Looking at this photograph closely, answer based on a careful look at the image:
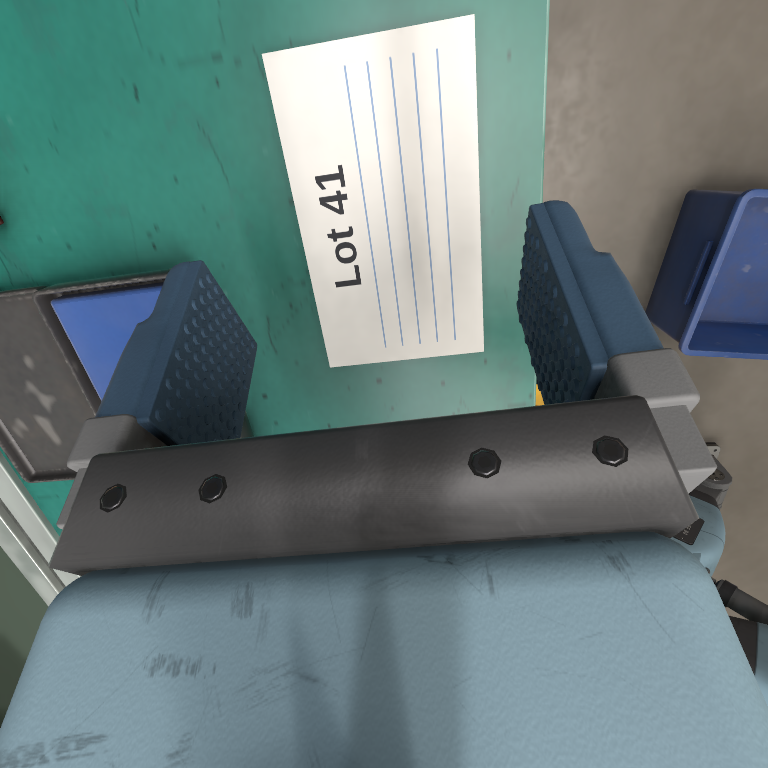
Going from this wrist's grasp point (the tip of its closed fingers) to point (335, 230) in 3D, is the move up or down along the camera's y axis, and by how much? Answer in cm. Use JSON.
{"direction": "up", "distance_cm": 3.6}

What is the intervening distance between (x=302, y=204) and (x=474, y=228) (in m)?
0.073

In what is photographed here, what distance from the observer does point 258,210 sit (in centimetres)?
18.1

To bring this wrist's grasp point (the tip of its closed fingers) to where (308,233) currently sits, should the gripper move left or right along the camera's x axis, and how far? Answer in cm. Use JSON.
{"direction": "left", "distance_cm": 2.9}

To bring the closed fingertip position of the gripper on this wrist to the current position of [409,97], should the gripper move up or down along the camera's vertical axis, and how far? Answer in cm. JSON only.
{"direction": "up", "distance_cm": 7.7}

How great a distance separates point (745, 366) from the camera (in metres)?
1.034

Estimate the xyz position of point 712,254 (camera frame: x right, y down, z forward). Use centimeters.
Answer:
(60.0, -23.6, 77.5)

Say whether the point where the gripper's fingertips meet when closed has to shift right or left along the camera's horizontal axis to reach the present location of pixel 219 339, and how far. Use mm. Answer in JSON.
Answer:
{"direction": "left", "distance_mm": 43}

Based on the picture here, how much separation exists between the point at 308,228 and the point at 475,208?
2.77 inches

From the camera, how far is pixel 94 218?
18.6 centimetres

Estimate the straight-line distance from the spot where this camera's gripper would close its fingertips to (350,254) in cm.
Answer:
6.5

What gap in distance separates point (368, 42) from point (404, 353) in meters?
0.121

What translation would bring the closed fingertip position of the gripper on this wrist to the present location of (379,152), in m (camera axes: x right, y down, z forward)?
(0.002, -0.061, 0.039)

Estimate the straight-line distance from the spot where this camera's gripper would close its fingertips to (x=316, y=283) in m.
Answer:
0.072

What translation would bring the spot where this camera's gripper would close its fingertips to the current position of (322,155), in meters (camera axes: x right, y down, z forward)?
(-0.021, -0.061, 0.040)

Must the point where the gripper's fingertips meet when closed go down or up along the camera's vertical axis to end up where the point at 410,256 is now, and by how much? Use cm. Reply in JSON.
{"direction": "up", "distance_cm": 2.6}

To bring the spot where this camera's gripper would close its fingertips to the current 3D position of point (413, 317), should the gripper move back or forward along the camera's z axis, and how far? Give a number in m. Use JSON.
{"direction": "forward", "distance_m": 0.070}

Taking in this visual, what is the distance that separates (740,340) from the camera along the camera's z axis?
886 millimetres

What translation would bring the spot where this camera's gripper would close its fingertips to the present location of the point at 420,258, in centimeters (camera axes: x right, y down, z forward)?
(2.0, -2.5, 5.7)

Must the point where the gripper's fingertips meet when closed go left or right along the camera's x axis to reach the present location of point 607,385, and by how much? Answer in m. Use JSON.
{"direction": "right", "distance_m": 0.045}
